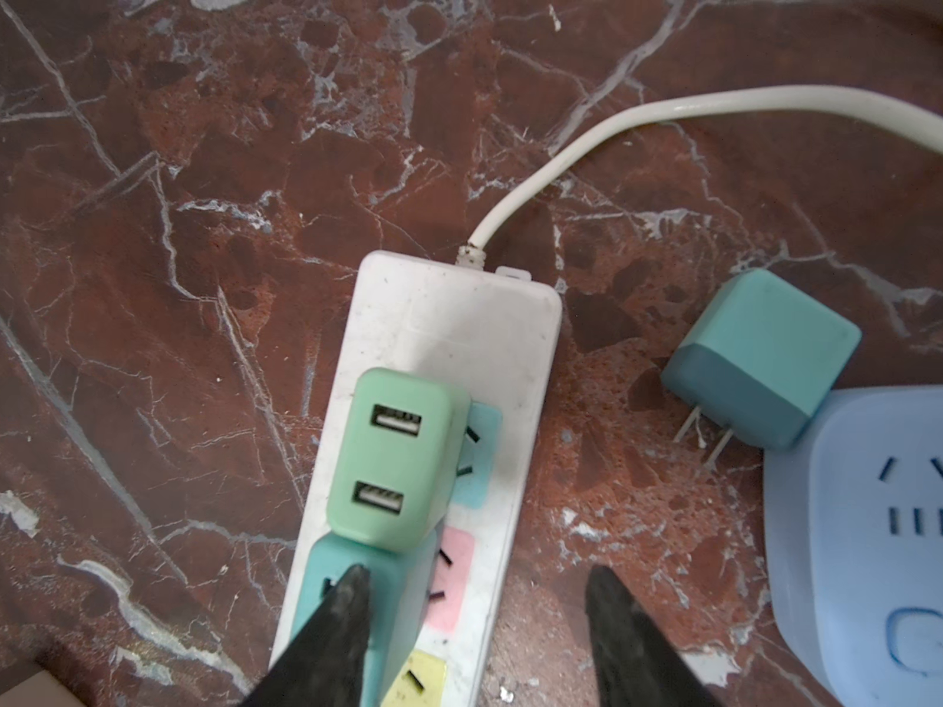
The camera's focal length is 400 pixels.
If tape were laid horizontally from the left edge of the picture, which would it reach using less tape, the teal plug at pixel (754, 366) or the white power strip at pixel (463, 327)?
the white power strip
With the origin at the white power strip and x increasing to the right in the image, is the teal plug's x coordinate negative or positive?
positive
